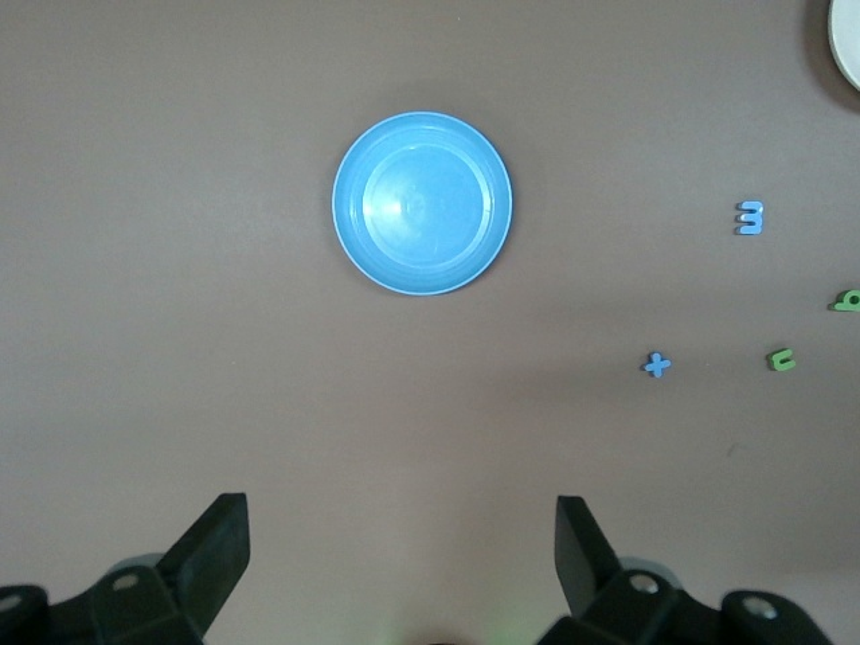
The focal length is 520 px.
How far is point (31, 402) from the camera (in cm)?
64.5
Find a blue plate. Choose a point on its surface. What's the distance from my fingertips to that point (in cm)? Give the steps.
Where the fingertips would meet: at (401, 525), depth ≈ 16.4 cm
Blue plate: at (422, 202), depth ≈ 59.4 cm
Ahead = object depth − fingertip depth = 59.4 − 16.4 = 43.0 cm
Right of the fingertips ≈ -0.3 cm
Down from the fingertips ≈ -20.6 cm
Distance = √(ahead² + right² + down²) = √(43.0² + (-0.3)² + (-20.6)²) = 47.7 cm
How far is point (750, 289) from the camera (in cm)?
60.7
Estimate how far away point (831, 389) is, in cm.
62.4
